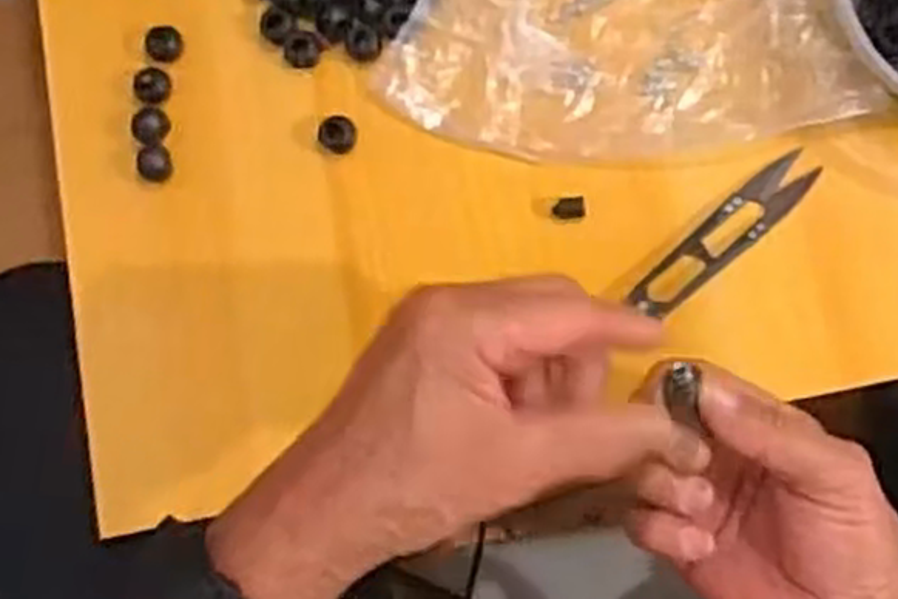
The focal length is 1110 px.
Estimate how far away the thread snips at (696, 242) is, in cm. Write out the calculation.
Edges: (632, 305), (802, 150)
Real size ~ 10.2 cm
Apparent size = sqrt((802 - 632)**2 + (305 - 150)**2) = 230 px
Distance from the camera = focal length * real size / apparent size = 1110 * 10.2 / 230 = 49.2 cm
